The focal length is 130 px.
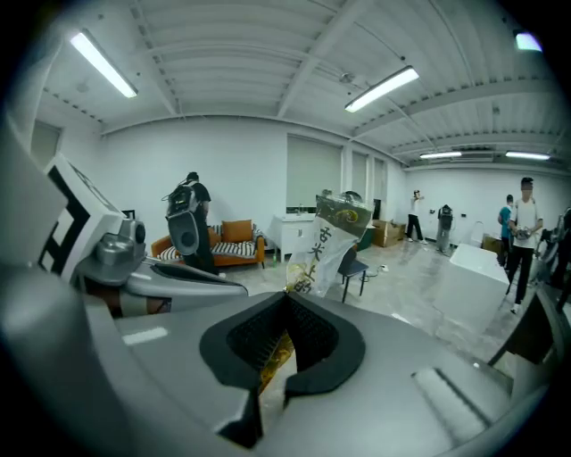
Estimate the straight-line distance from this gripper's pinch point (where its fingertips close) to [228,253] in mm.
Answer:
1898

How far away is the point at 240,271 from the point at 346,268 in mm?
1536

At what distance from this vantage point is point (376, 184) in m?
3.595

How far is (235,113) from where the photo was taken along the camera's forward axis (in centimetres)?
184.7

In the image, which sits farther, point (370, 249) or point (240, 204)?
point (370, 249)

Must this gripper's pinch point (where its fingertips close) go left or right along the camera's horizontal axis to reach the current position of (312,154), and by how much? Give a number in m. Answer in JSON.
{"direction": "right", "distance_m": 0.553}

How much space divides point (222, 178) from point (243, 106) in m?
1.352

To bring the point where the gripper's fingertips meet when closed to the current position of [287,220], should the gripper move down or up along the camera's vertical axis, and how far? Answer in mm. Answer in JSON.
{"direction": "up", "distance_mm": 156}

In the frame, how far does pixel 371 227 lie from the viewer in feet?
9.515

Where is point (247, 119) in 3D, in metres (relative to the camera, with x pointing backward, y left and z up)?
(-2.068, 0.752, 2.018)

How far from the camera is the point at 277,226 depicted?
2.436 m

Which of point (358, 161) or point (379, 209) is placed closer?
point (358, 161)

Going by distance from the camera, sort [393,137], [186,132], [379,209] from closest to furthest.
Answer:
[186,132], [393,137], [379,209]

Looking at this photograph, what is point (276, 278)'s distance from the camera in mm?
1823

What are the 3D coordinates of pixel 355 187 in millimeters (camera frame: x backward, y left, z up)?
(-3333, -1816, 1058)

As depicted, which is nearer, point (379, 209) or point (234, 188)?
point (234, 188)

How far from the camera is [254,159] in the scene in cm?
228.0

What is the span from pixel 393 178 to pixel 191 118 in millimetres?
5462

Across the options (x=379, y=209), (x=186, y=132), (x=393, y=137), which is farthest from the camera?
(x=379, y=209)

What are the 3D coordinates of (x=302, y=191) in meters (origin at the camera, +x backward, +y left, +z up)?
(-2.824, -0.321, 0.766)

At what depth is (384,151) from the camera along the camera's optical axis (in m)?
3.087

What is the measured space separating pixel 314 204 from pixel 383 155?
2.856 metres

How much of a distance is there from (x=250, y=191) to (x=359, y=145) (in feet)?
10.069

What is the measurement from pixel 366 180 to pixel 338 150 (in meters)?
1.236

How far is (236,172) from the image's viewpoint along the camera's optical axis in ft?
7.307

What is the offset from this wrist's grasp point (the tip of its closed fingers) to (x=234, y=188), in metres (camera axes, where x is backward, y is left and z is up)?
(-2.159, 0.950, 0.739)

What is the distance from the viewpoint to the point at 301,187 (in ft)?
9.156
